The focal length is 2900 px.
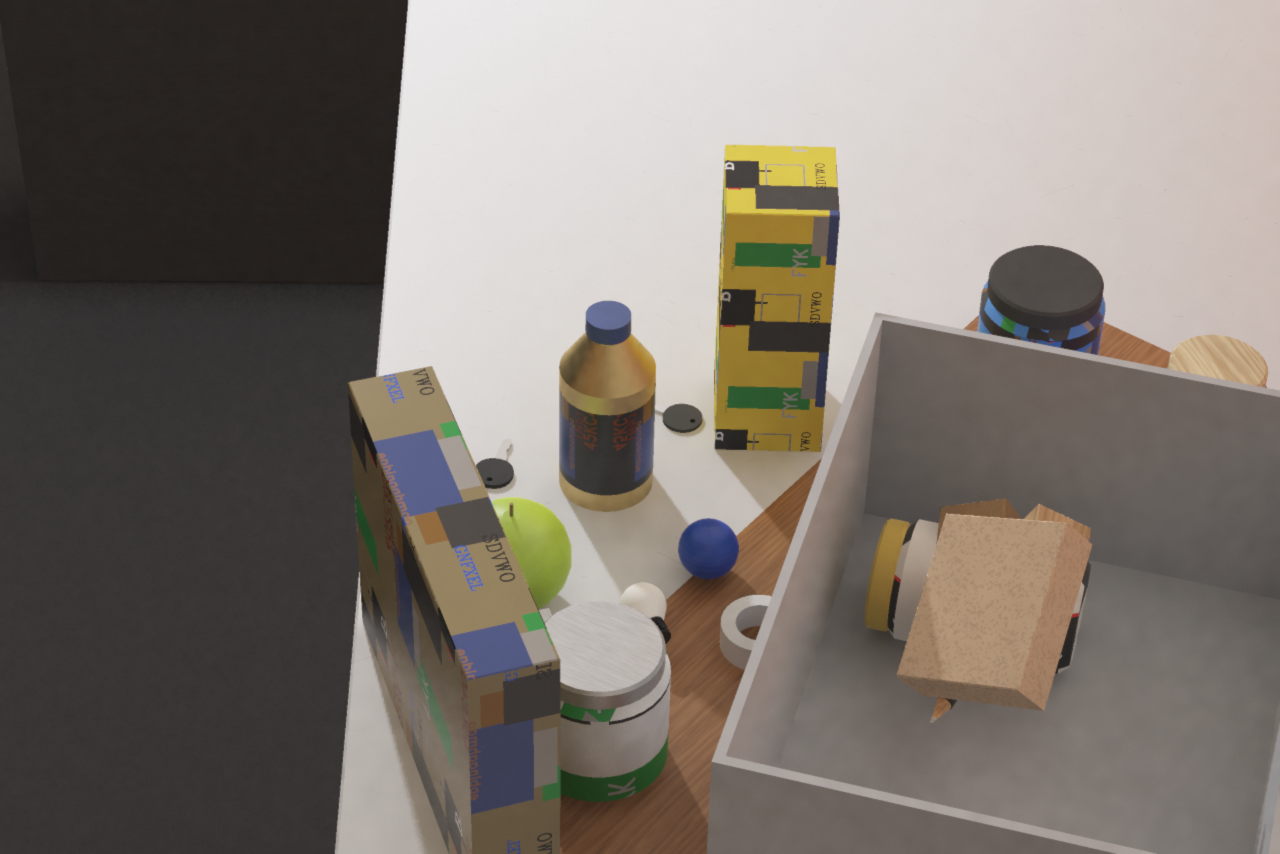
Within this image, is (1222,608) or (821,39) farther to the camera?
(821,39)

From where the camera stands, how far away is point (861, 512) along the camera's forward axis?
193.0cm

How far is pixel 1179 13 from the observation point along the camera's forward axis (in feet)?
7.94

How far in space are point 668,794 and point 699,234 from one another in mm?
559

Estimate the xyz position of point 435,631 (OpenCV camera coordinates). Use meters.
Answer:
(-0.114, 0.114, 1.612)

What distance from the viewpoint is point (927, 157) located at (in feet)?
7.41

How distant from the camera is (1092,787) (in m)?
1.76

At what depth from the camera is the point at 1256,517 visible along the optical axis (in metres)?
1.85

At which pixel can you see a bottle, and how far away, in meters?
(606,413), 1.889 meters

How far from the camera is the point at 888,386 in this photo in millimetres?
1869

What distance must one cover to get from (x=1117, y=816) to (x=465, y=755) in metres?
0.41

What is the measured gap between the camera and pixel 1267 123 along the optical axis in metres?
2.30

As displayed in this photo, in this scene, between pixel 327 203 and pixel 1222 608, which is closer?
pixel 1222 608

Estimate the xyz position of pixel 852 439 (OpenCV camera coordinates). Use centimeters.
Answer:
(13.2, 0.8, 180.8)

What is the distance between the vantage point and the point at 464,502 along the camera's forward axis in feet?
5.42

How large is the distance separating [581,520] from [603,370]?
118 millimetres

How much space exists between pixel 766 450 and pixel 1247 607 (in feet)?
1.12

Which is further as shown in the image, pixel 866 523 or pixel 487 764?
pixel 866 523
